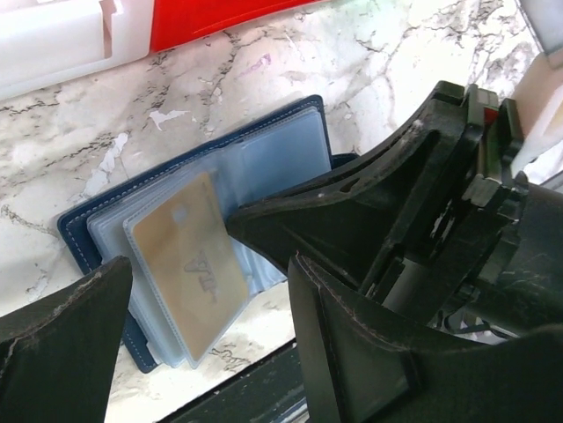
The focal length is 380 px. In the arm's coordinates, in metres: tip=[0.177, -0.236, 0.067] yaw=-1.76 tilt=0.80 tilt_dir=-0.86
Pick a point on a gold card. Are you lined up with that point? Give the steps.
Gold card: pixel (183, 241)
Going straight down, the gripper lands at: (170, 237)
Error right in the image ≈ 0.008 m
Error up in the image ≈ -0.005 m
Image right, in the arm's axes = (cos(yaw), sin(yaw)) = (cos(-1.76), sin(-1.76)) = (-0.188, -0.982)
Image up, in the arm's axes = (-sin(yaw), cos(yaw)) = (0.982, -0.188)
Move = error right * image right + error up * image up = 0.008 * (-0.188, -0.982) + (-0.005) * (0.982, -0.188) = (-0.006, -0.007) m
New position = tip + move = (0.177, -0.236) + (-0.006, -0.007) = (0.171, -0.243) m
Distance to move = sqrt((-0.006)^2 + (-0.007)^2) = 0.009 m
Lined up (within 0.02 m)? 0.009 < 0.02, so yes
